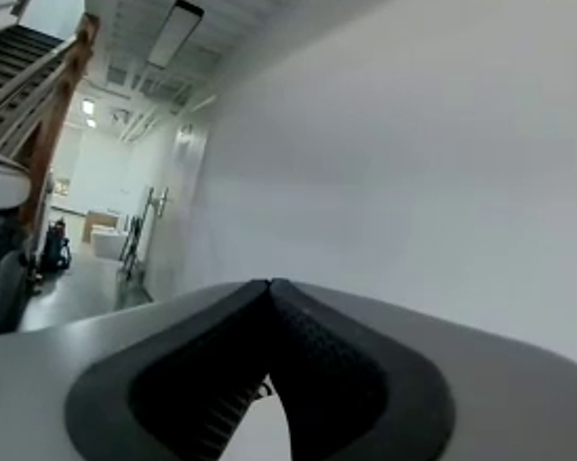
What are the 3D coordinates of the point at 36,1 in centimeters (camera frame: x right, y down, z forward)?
(-392.1, -321.0, 318.1)

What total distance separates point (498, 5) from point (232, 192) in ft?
5.57

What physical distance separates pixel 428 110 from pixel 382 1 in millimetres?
593

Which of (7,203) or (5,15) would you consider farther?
(5,15)

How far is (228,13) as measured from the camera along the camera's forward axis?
2037 millimetres

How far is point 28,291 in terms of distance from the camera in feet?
8.15

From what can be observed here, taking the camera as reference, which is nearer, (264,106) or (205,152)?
(264,106)

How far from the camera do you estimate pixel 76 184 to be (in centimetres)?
418.7

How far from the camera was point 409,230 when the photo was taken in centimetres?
93.2

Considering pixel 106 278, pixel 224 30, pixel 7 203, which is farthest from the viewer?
pixel 106 278

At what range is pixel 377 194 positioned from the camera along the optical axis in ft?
3.42

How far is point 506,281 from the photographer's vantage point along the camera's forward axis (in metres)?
0.69

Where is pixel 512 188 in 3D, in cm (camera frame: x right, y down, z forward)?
(53.6, -7.2, 68.2)

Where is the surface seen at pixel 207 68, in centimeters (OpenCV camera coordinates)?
(-84.1, -162.4, 289.5)

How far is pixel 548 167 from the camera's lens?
60.9 cm

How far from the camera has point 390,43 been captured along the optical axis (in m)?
1.02

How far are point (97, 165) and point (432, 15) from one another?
15.736ft

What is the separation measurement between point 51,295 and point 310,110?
2.83 m

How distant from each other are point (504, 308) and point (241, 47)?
8.411 ft

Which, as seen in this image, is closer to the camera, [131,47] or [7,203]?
[7,203]

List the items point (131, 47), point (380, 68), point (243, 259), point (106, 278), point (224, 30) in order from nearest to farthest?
point (380, 68) → point (243, 259) → point (224, 30) → point (131, 47) → point (106, 278)

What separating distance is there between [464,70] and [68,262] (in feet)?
13.85

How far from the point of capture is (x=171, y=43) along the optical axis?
6.605 ft
